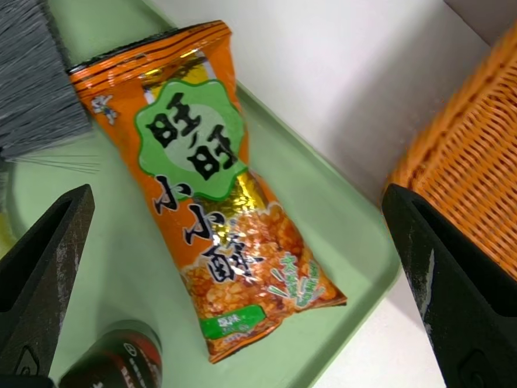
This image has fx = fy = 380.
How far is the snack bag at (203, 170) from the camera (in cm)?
24.3
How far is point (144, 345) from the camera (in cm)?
23.4
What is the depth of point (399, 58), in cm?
29.7
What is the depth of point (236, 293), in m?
0.24
